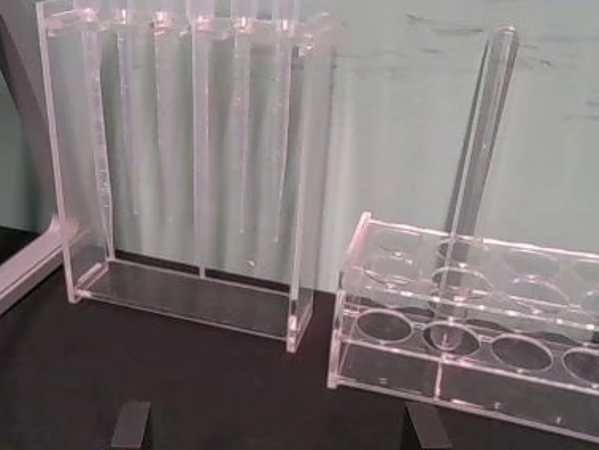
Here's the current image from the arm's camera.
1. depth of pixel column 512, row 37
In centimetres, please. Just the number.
33.7
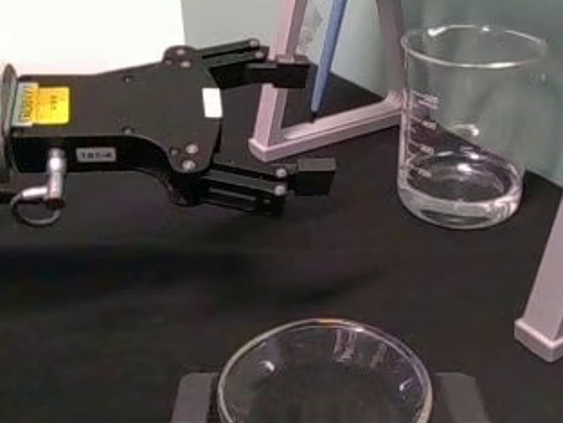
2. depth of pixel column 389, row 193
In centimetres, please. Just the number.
52.2
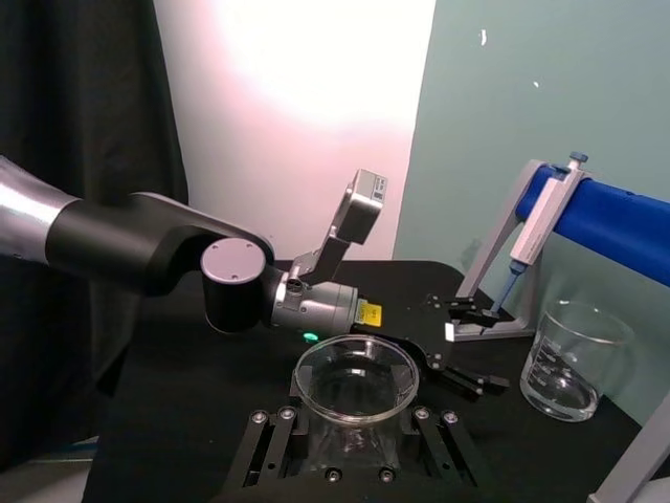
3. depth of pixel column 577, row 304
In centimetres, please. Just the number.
51.4
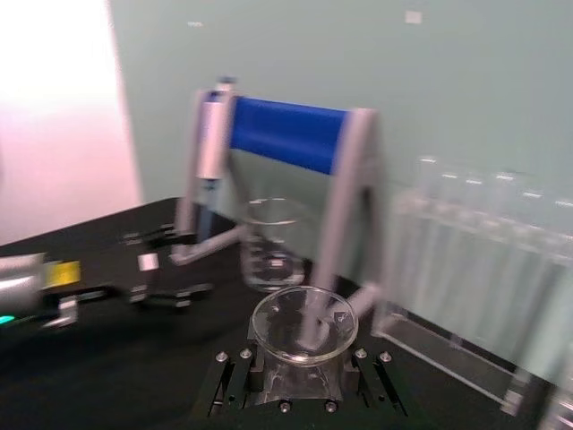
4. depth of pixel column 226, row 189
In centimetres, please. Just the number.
72.7
